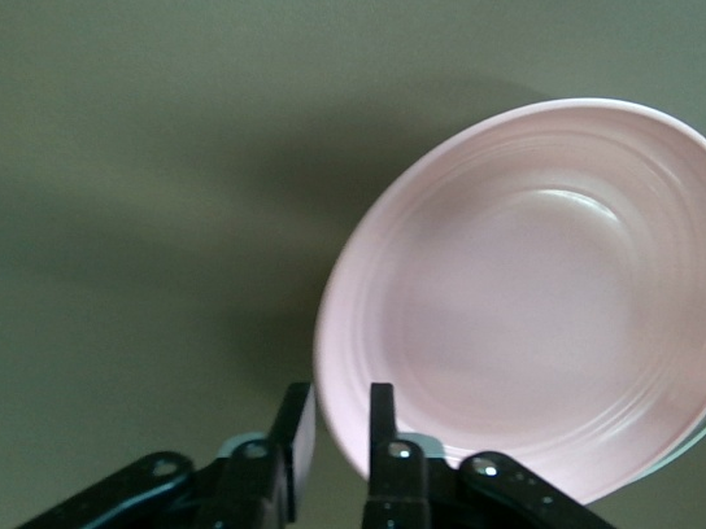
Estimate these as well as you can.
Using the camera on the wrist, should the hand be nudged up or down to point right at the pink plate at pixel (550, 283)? up
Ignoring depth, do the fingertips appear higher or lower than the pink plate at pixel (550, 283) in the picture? lower
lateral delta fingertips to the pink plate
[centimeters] 9.5cm right
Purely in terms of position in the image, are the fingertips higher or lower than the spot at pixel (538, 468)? higher
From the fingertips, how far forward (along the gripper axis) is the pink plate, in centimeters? about 7.5cm
